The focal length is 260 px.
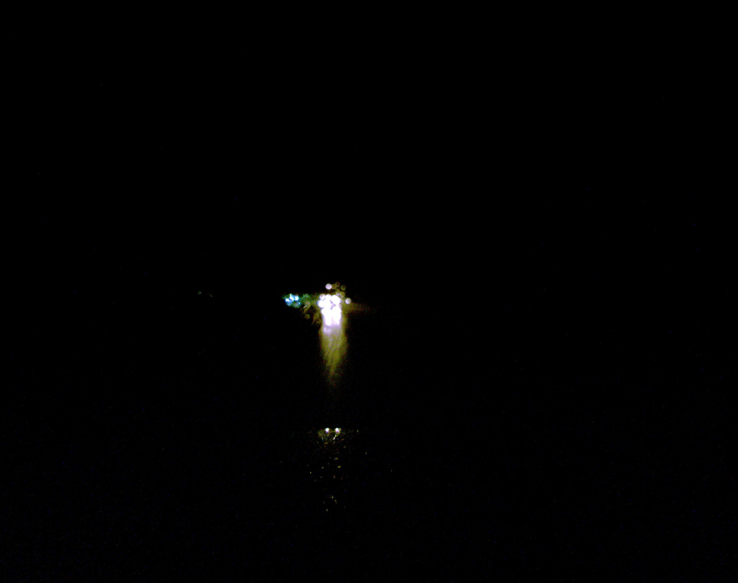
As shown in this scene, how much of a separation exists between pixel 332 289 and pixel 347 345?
49.5 meters

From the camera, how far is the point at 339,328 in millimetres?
12470

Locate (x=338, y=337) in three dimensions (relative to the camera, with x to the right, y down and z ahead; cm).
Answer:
(-121, 165, 999)

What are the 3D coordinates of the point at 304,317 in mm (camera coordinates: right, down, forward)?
(-4226, 1469, 16639)

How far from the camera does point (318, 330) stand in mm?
12057

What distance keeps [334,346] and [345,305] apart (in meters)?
24.4

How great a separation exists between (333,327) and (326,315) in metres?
7.58

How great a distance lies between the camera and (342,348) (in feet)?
25.7

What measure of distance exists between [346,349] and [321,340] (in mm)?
1784

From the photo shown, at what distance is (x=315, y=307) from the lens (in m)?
32.5

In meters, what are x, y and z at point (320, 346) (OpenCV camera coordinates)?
(-1.60, 1.68, 8.38)

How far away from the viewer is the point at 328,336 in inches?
405

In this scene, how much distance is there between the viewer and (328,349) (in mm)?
7754

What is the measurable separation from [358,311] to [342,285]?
3029 centimetres

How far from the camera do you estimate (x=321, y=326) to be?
13646mm

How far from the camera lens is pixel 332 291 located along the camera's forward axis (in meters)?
56.1

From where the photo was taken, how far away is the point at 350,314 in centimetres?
2066

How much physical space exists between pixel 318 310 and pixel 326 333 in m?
15.5
